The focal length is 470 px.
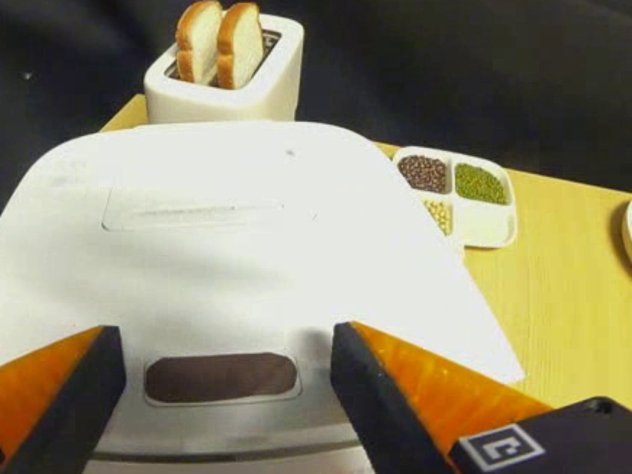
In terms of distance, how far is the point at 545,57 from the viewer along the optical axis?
543mm

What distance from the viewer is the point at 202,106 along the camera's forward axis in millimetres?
386

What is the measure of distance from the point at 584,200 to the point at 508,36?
279mm

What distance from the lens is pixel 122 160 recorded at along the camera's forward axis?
279 mm

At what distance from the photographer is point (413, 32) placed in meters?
0.543

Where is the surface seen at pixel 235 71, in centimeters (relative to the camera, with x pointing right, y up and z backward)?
(-7.0, 16.9, -39.1)

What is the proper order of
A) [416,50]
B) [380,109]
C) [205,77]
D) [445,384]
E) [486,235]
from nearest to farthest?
1. [445,384]
2. [205,77]
3. [486,235]
4. [416,50]
5. [380,109]

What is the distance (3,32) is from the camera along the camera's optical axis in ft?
1.843

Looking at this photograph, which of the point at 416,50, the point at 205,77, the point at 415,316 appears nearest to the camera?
the point at 415,316

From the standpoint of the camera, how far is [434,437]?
99 mm

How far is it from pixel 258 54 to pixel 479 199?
319 millimetres

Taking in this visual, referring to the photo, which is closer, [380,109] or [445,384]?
[445,384]

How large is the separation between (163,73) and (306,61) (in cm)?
26.0

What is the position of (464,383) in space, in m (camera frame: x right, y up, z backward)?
(0.044, -0.049, -0.125)

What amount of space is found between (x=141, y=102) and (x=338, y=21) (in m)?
0.326

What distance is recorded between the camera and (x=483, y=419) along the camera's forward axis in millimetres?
104

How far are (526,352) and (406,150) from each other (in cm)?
34.1

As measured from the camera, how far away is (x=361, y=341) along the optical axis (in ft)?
0.507

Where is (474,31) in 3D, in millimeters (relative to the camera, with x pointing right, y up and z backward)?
(222, 286, -529)

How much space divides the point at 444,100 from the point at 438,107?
15 mm

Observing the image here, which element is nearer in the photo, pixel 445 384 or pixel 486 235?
pixel 445 384

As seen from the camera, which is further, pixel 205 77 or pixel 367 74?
pixel 367 74

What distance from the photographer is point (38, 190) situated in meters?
0.251
